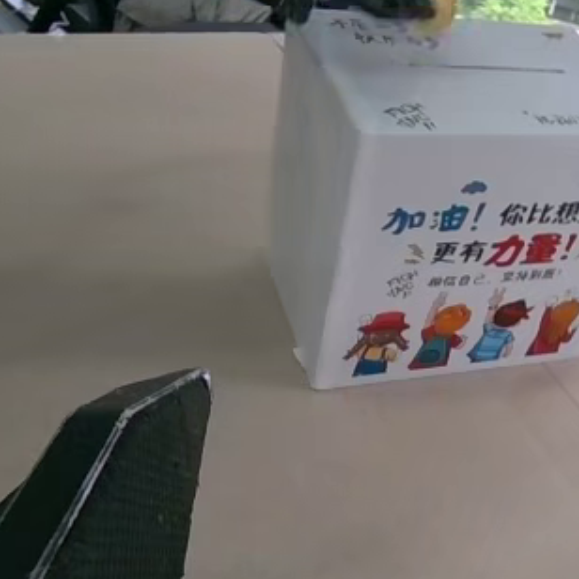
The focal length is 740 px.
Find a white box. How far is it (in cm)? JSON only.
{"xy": [472, 177], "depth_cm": 29.8}
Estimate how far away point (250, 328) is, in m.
0.389
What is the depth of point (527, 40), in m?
0.368
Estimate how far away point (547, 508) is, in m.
0.348
